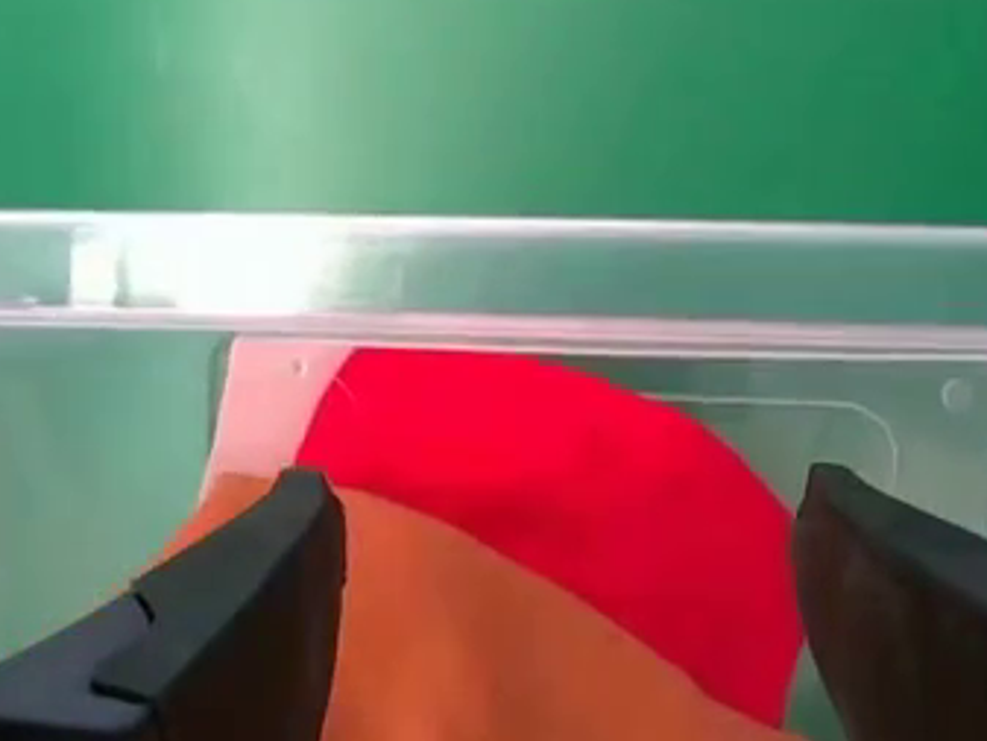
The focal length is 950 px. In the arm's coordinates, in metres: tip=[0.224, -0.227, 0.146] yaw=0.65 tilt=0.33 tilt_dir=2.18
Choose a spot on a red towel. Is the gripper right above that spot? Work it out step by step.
Red towel: at (555, 490)
Going straight down, the gripper lands at: (518, 428)
Gap right in the picture ≈ 0.008 m
Gap up in the picture ≈ -0.014 m
Picture right, in the arm's axes = (cos(yaw), sin(yaw)) = (cos(0.65), sin(0.65)) = (0.796, 0.605)
Picture up, in the arm's axes = (-sin(yaw), cos(yaw)) = (-0.605, 0.796)
Move = gap right * picture right + gap up * picture up = 0.008 * (0.796, 0.605) + (-0.014) * (-0.605, 0.796) = (0.015, -0.006) m
Goal = tip + move = (0.224, -0.227) + (0.015, -0.006) = (0.239, -0.233) m
Distance to move = sqrt(0.015^2 + (-0.006)^2) = 0.016 m
Lined up (within 0.02 m)? 0.016 < 0.02, so yes
